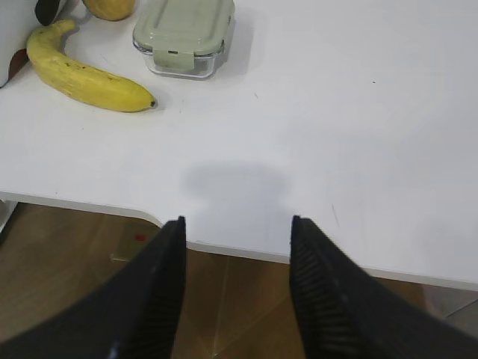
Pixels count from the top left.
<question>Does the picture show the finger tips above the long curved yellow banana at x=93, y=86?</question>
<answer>no</answer>
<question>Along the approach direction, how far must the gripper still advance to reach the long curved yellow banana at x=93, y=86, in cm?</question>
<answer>around 30 cm</answer>
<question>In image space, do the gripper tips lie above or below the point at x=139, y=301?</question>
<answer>above</answer>
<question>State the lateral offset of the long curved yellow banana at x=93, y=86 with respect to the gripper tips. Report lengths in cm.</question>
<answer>left: 15 cm</answer>
